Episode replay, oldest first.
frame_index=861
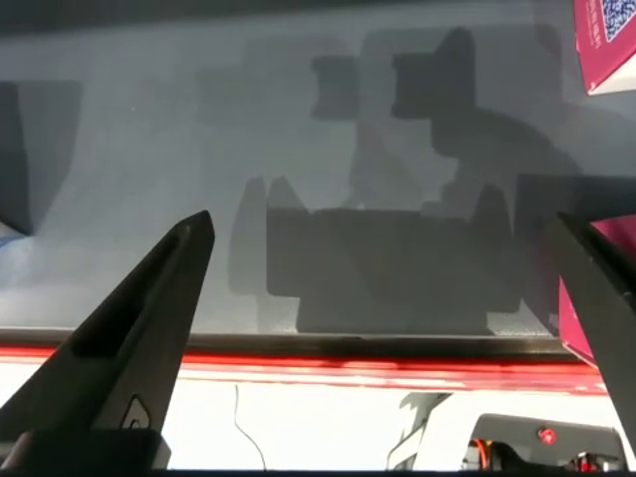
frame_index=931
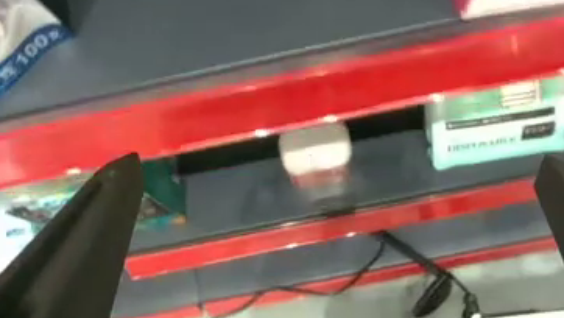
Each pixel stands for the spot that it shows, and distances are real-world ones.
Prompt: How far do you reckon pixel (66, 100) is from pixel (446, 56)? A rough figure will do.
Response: 218 mm

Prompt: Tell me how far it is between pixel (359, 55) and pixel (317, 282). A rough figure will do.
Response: 858 mm

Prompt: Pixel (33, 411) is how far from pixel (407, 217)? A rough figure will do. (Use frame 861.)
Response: 131 mm

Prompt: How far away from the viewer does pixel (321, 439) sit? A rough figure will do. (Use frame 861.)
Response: 1082 mm

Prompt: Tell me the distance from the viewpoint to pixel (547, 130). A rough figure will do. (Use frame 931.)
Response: 651 mm

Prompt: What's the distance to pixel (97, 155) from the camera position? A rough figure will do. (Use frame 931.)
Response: 320 mm

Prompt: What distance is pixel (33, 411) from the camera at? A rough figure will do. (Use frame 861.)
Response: 72 mm

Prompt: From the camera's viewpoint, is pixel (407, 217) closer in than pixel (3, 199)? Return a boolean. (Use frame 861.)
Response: true

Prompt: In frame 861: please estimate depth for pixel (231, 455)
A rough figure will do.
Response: 1133 mm

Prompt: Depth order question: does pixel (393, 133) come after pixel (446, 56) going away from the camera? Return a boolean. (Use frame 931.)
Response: true

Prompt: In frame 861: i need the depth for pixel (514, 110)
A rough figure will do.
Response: 162 mm

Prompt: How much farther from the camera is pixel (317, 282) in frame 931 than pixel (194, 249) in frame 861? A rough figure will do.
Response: 961 mm

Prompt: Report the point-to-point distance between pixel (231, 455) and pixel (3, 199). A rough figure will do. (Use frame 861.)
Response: 1098 mm

